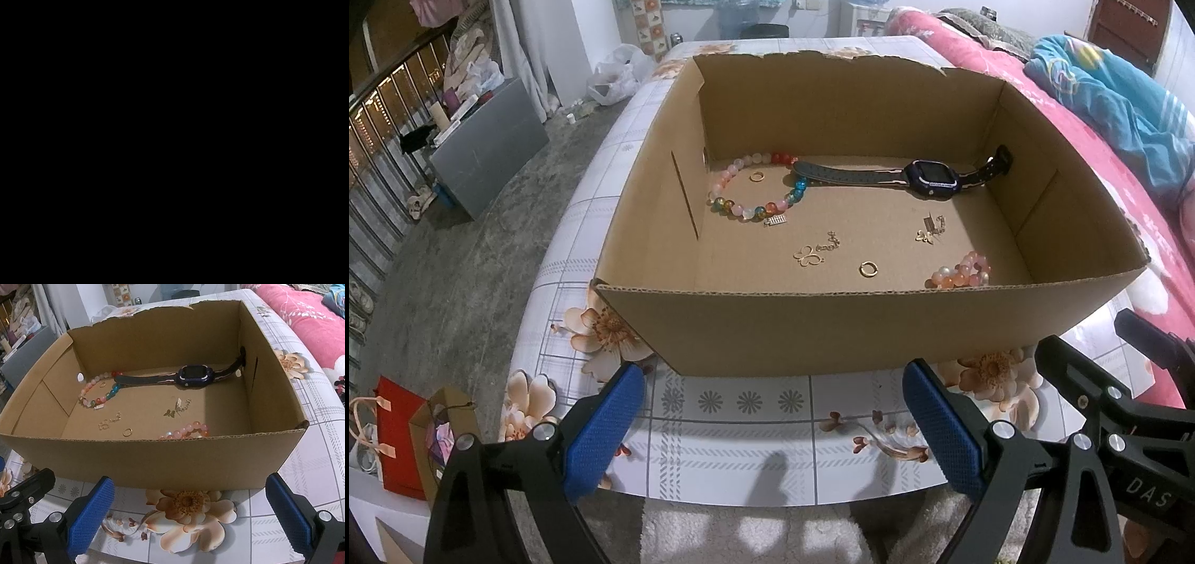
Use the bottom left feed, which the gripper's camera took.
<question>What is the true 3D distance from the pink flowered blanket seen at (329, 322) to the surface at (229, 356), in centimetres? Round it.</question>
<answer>Looks like 34 cm.</answer>
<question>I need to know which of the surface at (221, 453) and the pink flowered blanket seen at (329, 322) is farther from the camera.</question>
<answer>The pink flowered blanket seen at (329, 322), it's more distant.</answer>
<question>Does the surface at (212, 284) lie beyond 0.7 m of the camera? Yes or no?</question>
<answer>Yes.</answer>
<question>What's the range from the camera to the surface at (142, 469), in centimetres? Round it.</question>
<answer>14 cm.</answer>
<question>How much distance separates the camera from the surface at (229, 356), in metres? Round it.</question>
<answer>Somewhere near 0.28 m.</answer>
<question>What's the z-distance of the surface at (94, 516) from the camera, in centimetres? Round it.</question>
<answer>Looks like 8 cm.</answer>
